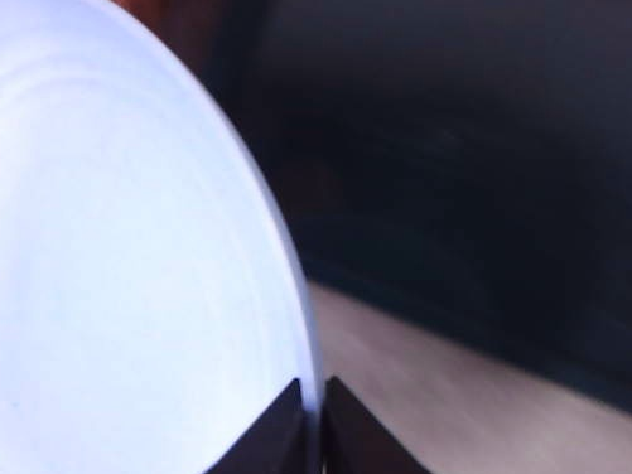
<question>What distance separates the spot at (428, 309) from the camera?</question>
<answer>about 240 millimetres</answer>
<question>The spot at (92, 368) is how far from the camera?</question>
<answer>about 159 millimetres</answer>
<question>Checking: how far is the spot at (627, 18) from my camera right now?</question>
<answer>about 227 millimetres</answer>
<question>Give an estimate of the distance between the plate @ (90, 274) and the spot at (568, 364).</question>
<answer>about 171 millimetres</answer>
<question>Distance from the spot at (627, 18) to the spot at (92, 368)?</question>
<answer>about 231 millimetres</answer>
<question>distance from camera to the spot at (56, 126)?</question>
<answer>about 152 millimetres</answer>
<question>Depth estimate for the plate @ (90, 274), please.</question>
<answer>about 155 millimetres</answer>
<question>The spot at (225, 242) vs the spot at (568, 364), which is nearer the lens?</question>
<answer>the spot at (225, 242)</answer>
